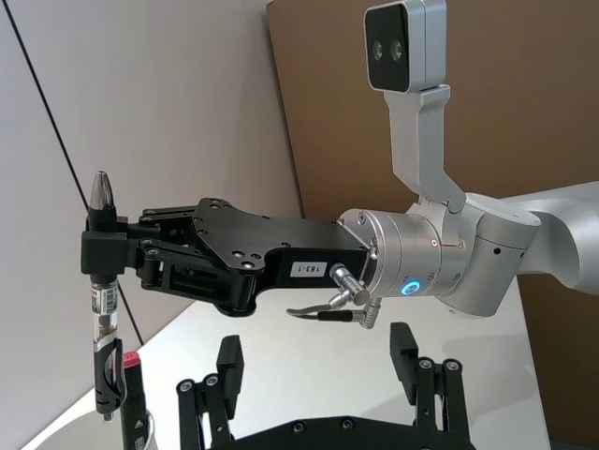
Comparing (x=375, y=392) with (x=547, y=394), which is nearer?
(x=375, y=392)

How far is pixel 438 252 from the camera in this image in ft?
0.796

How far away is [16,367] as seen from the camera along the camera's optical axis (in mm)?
394

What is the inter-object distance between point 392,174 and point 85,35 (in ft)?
1.959

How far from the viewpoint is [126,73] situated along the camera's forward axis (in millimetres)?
518

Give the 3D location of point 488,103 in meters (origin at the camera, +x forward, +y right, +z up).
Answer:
(0.663, 0.338, 0.210)

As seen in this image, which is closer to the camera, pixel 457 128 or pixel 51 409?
pixel 51 409

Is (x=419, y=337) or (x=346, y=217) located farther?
(x=419, y=337)

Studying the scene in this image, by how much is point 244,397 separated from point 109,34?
49.5 centimetres

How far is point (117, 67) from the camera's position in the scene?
1.658ft

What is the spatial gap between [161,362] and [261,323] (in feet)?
0.473

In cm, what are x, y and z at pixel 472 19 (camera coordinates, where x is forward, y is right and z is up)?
(62.3, 29.1, 34.1)

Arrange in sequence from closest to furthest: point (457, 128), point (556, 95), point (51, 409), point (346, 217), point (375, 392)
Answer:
1. point (346, 217)
2. point (375, 392)
3. point (51, 409)
4. point (556, 95)
5. point (457, 128)

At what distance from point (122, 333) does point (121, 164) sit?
0.776ft

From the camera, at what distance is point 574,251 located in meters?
0.271

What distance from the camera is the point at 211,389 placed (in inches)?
6.10

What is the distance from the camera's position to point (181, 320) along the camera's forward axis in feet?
1.945

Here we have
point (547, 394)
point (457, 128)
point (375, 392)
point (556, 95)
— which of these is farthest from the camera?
point (547, 394)

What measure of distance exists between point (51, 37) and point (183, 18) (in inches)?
9.53

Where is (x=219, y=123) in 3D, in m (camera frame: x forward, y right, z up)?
(0.698, -0.155, 0.182)

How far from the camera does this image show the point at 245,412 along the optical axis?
389 mm

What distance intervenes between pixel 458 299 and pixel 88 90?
49.1 centimetres

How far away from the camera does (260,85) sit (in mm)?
821
